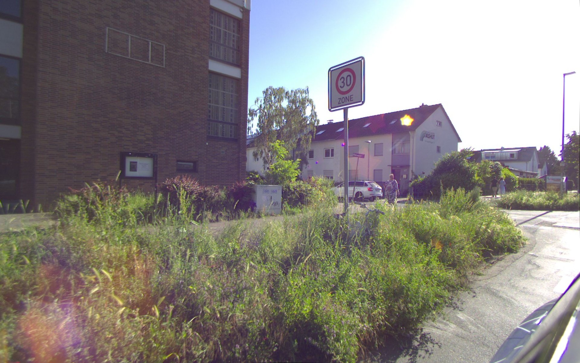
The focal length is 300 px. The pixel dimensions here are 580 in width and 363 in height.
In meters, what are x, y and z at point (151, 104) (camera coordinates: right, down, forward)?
(-5.45, -2.84, 12.12)

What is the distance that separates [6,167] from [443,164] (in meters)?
27.6

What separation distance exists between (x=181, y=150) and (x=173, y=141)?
471mm

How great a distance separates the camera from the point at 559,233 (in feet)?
28.5

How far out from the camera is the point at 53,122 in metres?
10.1

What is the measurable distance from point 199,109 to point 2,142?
299 inches

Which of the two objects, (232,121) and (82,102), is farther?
(232,121)

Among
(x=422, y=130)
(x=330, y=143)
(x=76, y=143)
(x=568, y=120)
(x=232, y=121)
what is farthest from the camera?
(x=330, y=143)

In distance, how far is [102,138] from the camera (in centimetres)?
1104

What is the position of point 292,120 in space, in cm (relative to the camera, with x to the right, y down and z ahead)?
(76, -614, 3348)

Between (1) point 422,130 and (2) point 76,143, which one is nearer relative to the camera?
(2) point 76,143

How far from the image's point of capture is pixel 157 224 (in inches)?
325

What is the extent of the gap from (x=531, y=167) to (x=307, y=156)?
2396 inches

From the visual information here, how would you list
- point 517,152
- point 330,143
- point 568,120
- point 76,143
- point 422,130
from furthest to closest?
1. point 517,152
2. point 330,143
3. point 422,130
4. point 568,120
5. point 76,143

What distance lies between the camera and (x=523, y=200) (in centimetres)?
1705

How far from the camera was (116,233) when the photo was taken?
23.0 ft

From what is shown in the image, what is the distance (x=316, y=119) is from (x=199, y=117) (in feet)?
69.6

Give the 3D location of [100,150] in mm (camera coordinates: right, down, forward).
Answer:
(-6803, -953, 10970)

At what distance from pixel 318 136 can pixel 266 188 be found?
30.5m

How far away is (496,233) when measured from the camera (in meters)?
6.26

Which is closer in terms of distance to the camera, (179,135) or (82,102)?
(82,102)

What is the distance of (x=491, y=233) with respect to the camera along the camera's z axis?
6201 millimetres

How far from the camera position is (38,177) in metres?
9.86
